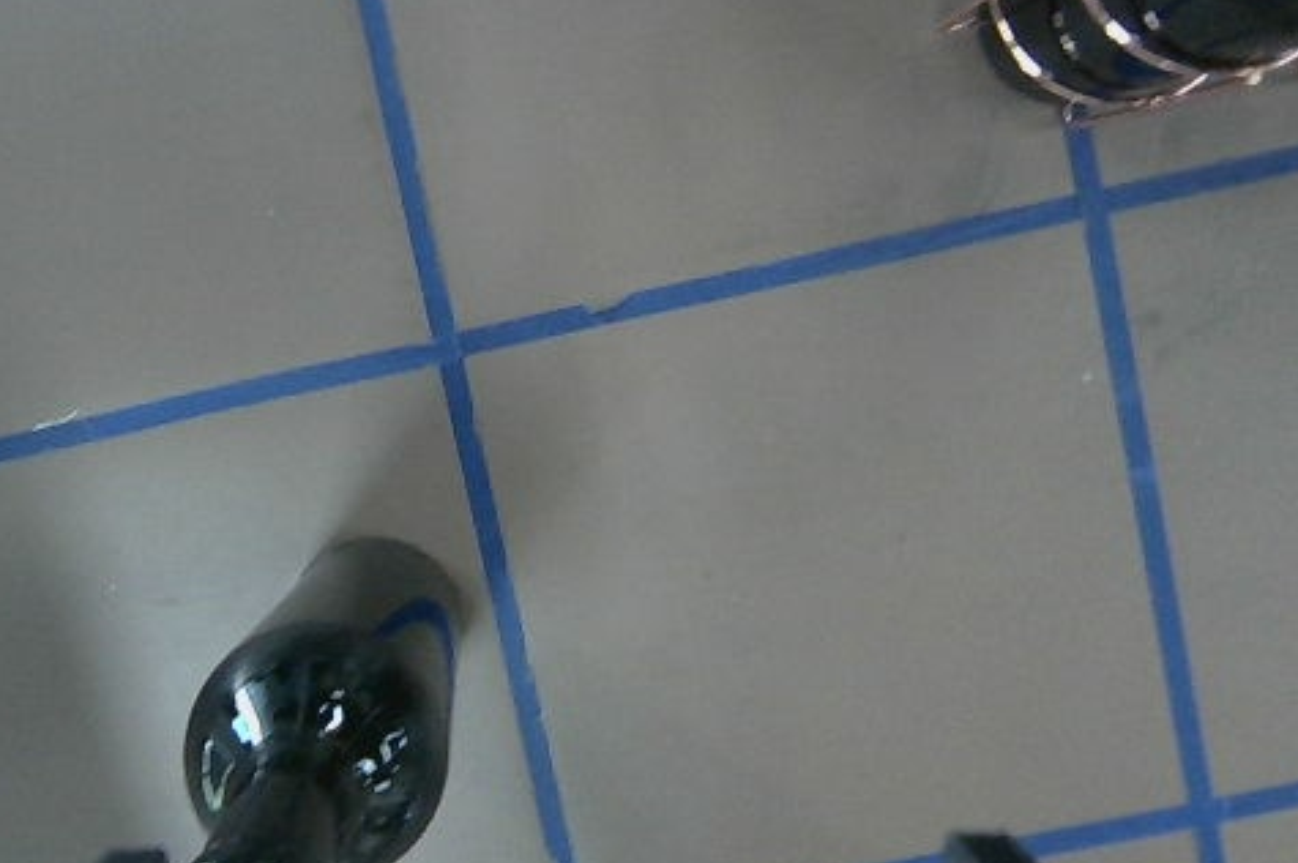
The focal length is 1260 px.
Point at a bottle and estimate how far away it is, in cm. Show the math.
Location: (318, 727)
Opposite edges: (183, 764), (445, 782)
Size in the image = √((445 − 183)² + (782 − 764)²) = 263 px
Physical size ≈ 7.1 cm
Depth = focal length × physical size / size in the image = 1260 × 7.1 / 263 = 34.0 cm
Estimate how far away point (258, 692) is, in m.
0.334
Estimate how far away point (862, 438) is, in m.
0.478
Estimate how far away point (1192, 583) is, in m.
0.477
